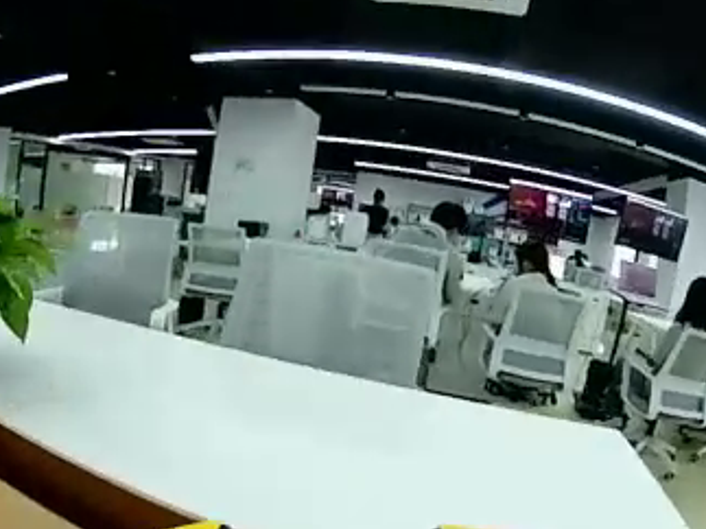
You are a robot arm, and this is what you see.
What's the depth of pixel (645,173) in this frame? Tell me briefly. -> It's about 4.59 m away.
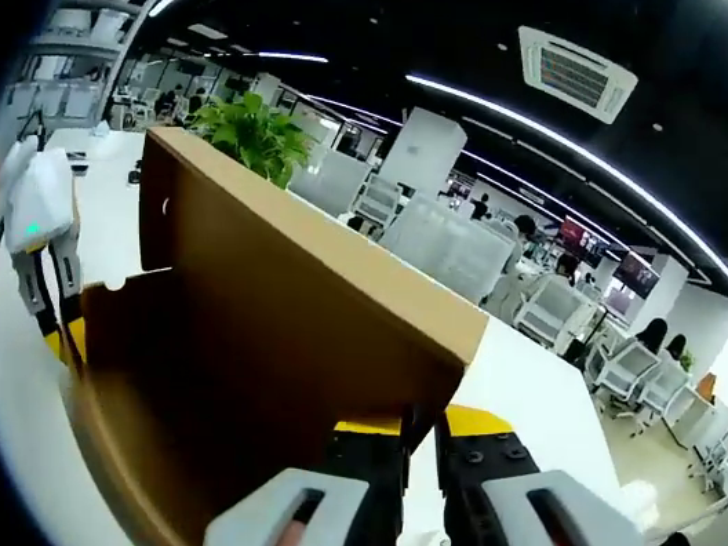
What's the depth of pixel (552,461) in this frame? Tell me briefly. -> It's about 0.33 m away.
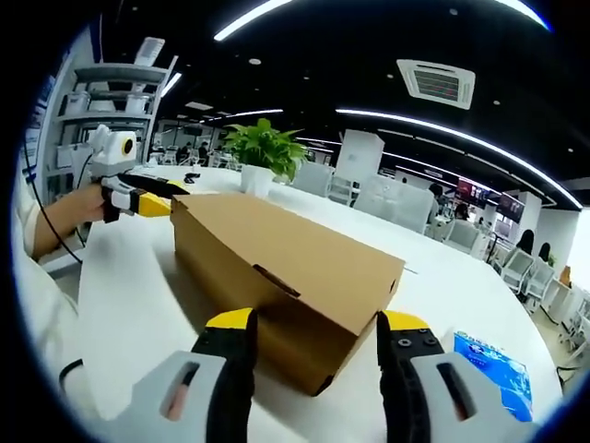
What's the depth of pixel (331,367) in this frame? Tell me briefly. -> It's about 0.09 m away.
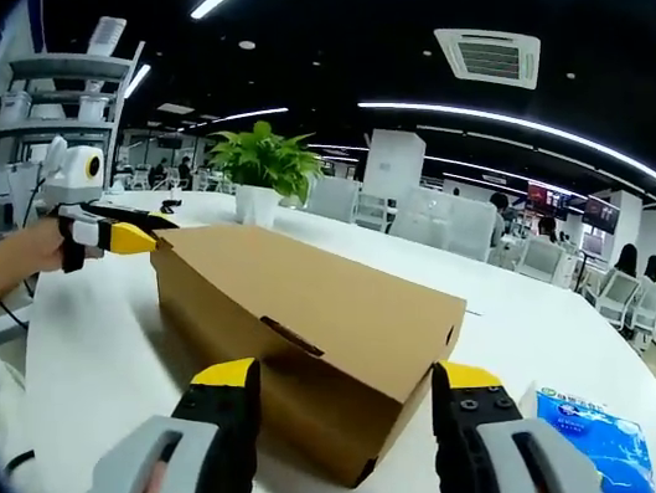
What's the depth of pixel (471,358) in this frame? Tell me briefly. -> It's about 0.26 m away.
